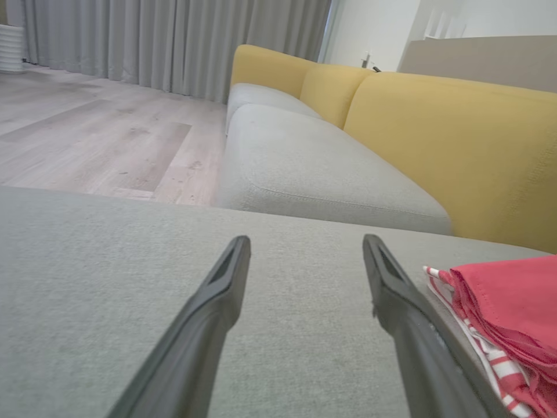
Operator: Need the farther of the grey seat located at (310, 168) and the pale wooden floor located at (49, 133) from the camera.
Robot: The pale wooden floor is the more distant one.
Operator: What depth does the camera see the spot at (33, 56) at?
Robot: Depth: 299.5 cm.
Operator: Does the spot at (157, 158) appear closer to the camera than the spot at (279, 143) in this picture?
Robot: No.
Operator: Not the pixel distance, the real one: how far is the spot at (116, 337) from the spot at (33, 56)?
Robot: That's roughly 401.4 cm.
